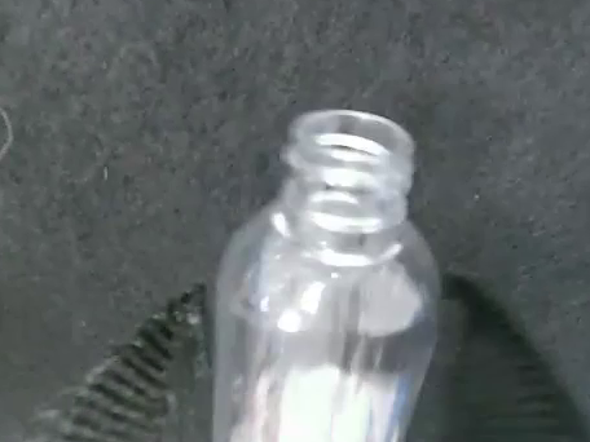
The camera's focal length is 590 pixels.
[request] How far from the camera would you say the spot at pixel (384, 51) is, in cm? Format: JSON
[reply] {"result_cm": 11.7}
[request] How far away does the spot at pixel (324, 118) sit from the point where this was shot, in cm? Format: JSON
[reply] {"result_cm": 12.1}
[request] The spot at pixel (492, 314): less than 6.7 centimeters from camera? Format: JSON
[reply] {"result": false}
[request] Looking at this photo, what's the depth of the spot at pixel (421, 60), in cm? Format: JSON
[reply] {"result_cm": 11.7}
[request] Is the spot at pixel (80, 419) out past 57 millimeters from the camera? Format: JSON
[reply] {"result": true}
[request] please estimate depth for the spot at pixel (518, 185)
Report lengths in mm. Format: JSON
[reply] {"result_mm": 129}
